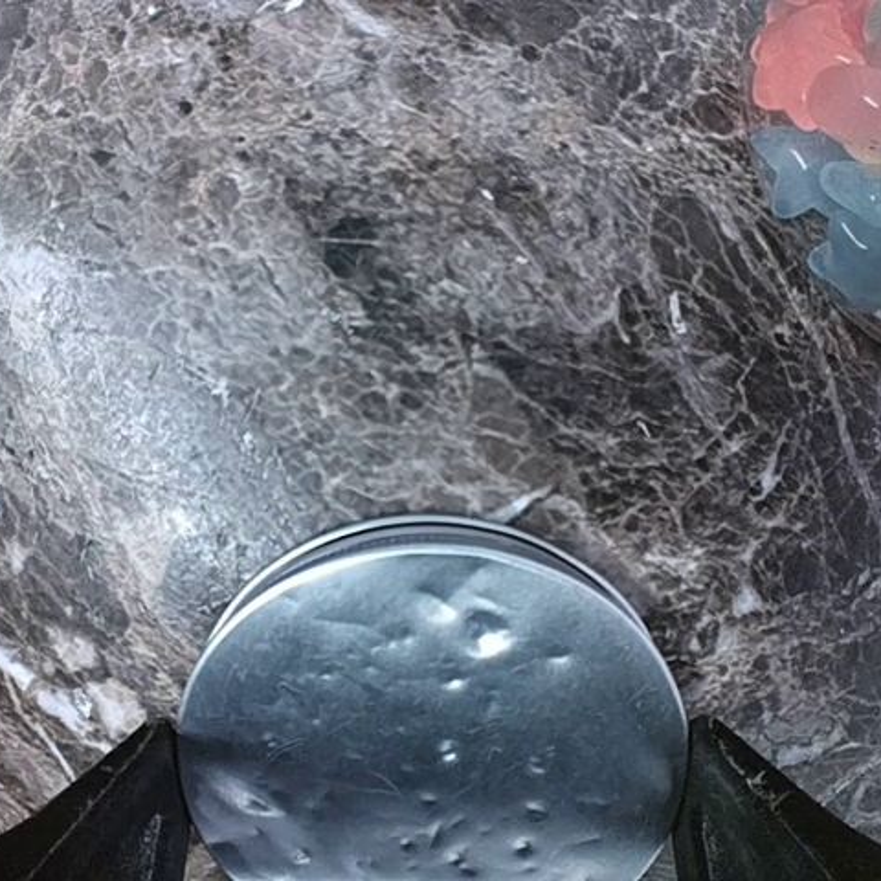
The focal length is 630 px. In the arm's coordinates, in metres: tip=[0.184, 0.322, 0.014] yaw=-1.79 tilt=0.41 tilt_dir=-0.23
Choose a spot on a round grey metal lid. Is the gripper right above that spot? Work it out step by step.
Round grey metal lid: pixel (434, 698)
Spot straight below the gripper: (429, 760)
Error right in the image ≈ 0.001 m
Error up in the image ≈ 0.016 m
Image right, in the arm's axes = (cos(yaw), sin(yaw)) = (cos(-1.79), sin(-1.79)) = (-0.217, -0.976)
Image up, in the arm's axes = (-sin(yaw), cos(yaw)) = (0.976, -0.217)
Move = error right × image right + error up × image up = 0.001 × (-0.217, -0.976) + 0.016 × (0.976, -0.217) = (0.015, -0.004) m
Target = tip + move = (0.184, 0.322) + (0.015, -0.004) = (0.199, 0.318) m
Distance to move = √(0.015² + (-0.004)²) = 0.016 m
Lined up (within 0.02 m)? 0.016 < 0.02, so yes
